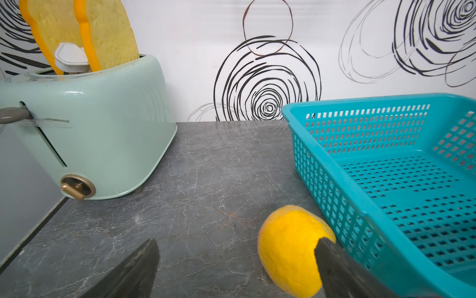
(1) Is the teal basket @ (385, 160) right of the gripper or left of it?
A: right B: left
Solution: A
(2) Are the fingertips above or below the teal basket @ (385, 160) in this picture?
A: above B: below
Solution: B
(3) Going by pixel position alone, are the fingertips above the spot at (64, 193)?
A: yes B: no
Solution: B
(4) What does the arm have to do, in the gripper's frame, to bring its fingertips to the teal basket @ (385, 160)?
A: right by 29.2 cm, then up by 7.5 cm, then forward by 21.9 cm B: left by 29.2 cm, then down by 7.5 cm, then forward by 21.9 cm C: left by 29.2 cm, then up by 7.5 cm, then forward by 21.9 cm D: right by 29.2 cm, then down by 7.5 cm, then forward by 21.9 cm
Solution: D
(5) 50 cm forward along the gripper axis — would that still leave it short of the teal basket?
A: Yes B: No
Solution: B
